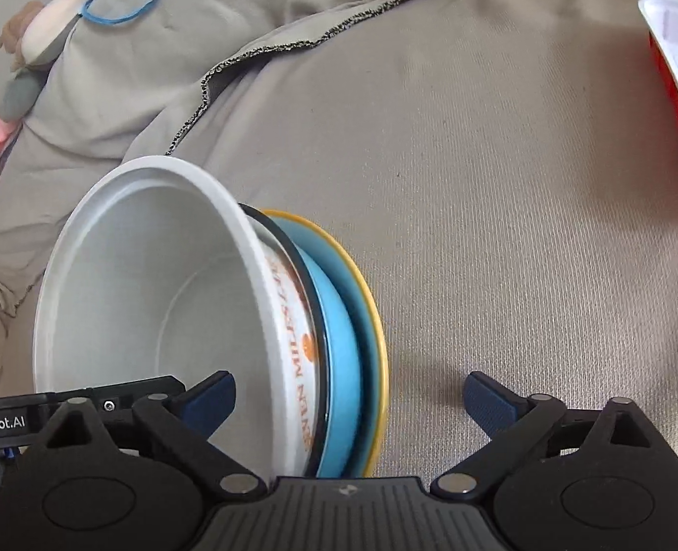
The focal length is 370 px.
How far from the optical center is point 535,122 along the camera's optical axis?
0.572 feet

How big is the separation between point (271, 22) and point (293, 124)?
25.3cm

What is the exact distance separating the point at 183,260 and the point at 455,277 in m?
0.122

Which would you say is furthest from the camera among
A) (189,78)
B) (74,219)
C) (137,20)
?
(189,78)

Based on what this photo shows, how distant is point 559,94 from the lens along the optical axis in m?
0.172

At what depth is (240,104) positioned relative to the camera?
382mm

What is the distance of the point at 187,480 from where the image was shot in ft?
0.176

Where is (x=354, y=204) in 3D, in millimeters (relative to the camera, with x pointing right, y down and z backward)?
(9, -43, -224)

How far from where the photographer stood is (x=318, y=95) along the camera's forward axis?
0.306 m

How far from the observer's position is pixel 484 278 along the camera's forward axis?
0.161 m

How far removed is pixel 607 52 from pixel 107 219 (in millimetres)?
298

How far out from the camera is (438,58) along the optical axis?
24.1 cm

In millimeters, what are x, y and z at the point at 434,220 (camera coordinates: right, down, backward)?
(50, -29, -188)

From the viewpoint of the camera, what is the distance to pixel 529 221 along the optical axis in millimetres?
158

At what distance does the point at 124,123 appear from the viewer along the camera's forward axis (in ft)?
1.717

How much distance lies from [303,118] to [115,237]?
21.2cm

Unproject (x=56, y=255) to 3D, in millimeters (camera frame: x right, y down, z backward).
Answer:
(-126, -10, -129)

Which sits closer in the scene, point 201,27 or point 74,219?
point 74,219

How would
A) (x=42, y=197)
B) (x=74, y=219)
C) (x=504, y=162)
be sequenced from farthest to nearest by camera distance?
(x=42, y=197)
(x=504, y=162)
(x=74, y=219)

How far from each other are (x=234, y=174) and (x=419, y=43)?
20.2cm

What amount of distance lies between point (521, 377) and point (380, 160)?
0.508 ft

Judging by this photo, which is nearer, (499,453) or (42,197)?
(499,453)

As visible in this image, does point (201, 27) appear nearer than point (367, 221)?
No
